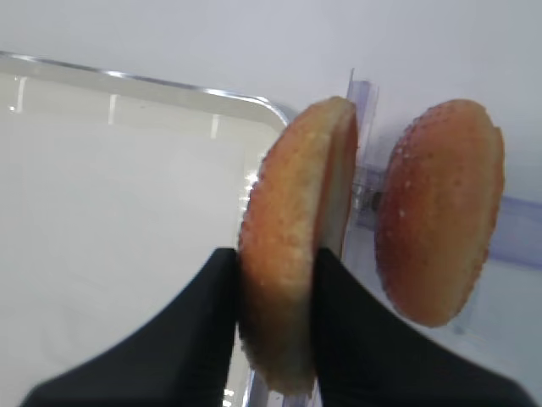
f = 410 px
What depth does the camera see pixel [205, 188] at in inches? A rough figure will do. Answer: Estimated at 10 inches.
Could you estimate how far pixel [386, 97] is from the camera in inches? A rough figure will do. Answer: Around 9 inches.
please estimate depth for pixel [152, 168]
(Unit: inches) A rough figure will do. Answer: Estimated at 10 inches.
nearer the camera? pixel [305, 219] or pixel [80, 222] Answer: The closer one is pixel [305, 219].
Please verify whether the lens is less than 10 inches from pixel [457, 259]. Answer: Yes.
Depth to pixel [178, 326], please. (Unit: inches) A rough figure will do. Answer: Somewhere near 3 inches.
